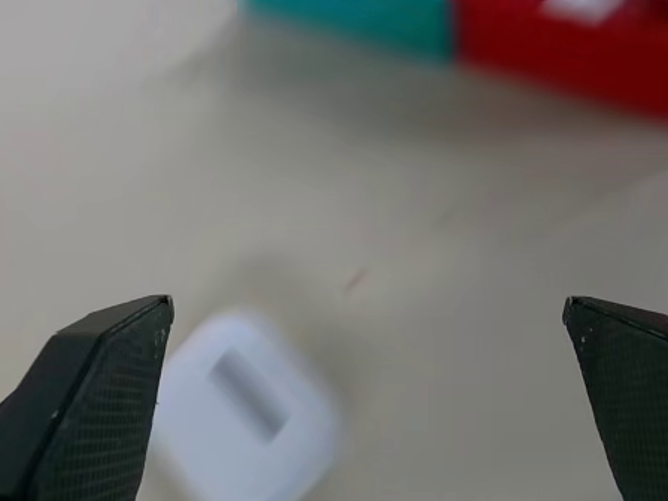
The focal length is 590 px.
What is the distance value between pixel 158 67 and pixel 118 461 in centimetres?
18.9

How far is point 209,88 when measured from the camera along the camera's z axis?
0.713 ft

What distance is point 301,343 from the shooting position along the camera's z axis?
173 millimetres

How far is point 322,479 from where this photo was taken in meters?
0.155

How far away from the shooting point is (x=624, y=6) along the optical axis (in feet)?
0.545

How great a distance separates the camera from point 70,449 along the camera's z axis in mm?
61

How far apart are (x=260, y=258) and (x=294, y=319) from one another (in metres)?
0.025

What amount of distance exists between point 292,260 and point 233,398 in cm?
4.6

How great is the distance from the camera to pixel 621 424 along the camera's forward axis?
8.5 cm

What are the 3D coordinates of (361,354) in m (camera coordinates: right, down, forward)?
(0.008, 0.030, 0.167)

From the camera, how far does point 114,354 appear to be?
0.073 m

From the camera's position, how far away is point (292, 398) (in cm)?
16.7

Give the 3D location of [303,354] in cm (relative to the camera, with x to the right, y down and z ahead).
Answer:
(-0.9, 3.1, 17.1)

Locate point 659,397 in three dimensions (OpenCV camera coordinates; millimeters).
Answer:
(42, 19, 74)

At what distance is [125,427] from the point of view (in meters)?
0.074
